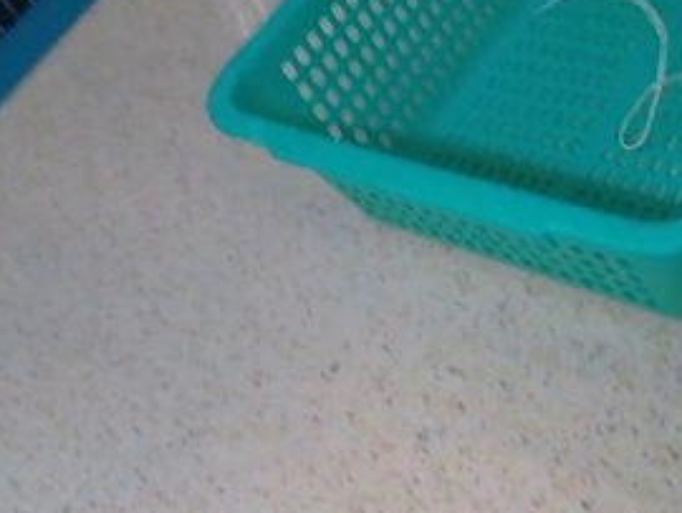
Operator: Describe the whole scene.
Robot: A teal plastic basket with perforated sides sits on a pale speckled surface, with a thin whitish looped cord inside it. Part of a blue object with a dark area shows in the upper left corner. The rest of the surface is mostly empty, and the picture is a little blurry.
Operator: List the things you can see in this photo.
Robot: A teal plastic basket, a thin whitish cord inside it, part of a blue object in the corner, and a pale speckled surface are in view.
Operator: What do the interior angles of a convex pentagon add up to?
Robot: The interior angles of a convex pentagon add up to 540 degrees.
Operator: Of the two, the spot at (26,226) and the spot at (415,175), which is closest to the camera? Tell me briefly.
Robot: Pretty sure it's the spot at (415,175).
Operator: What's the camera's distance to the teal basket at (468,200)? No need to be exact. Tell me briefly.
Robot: About 36 cm.
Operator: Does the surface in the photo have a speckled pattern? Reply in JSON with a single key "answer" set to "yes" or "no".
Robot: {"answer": "yes"}
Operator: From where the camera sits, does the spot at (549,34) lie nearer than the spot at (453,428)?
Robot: no
